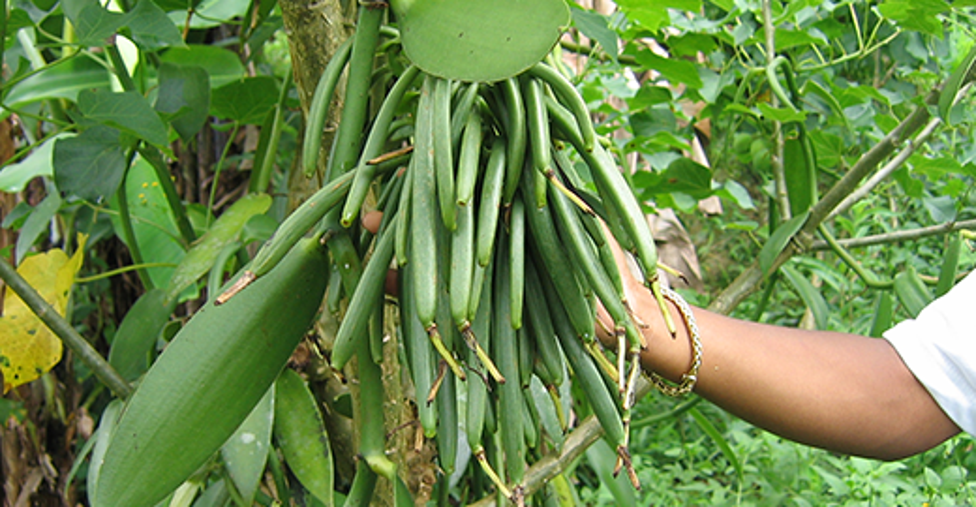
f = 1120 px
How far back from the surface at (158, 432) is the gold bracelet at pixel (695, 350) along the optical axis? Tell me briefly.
Approximately 126 mm.

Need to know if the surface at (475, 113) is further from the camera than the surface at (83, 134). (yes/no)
No.

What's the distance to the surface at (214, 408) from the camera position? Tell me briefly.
Close to 596 mm.

